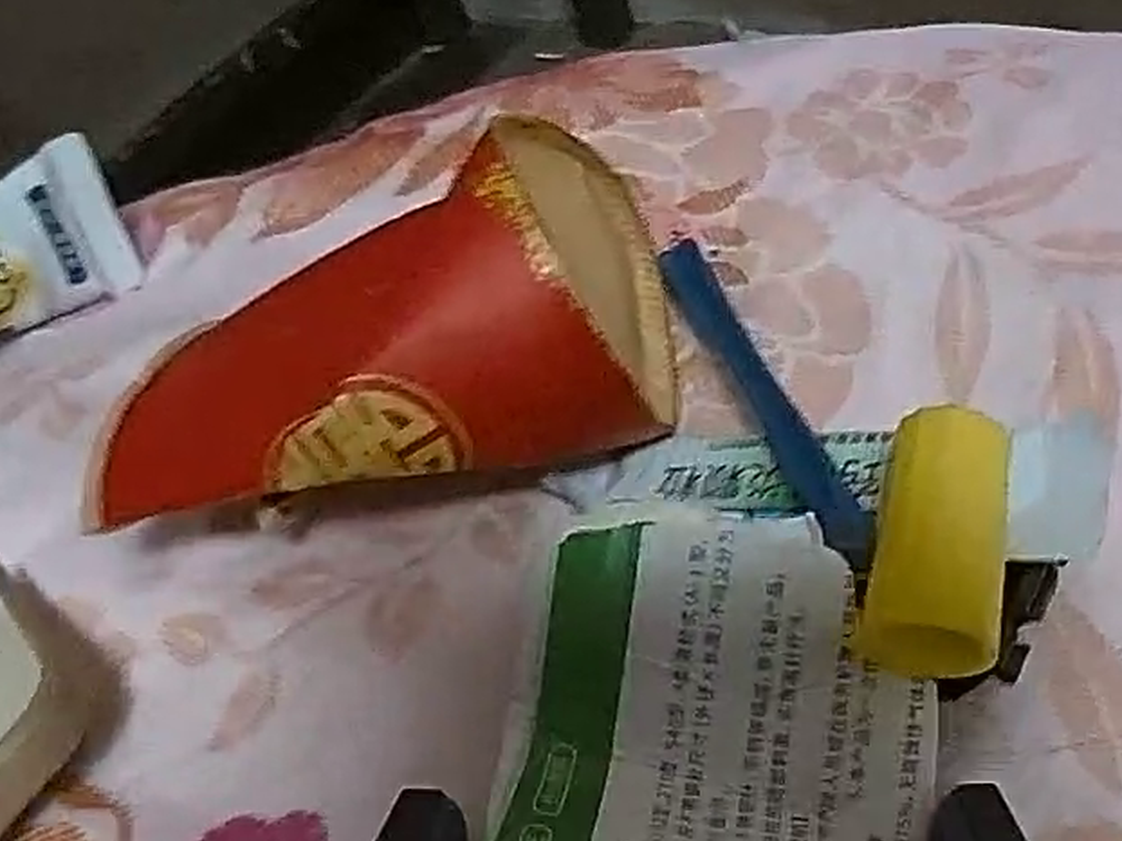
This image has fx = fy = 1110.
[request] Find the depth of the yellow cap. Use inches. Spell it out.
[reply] five inches
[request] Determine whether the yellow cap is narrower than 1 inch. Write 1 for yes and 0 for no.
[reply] 1
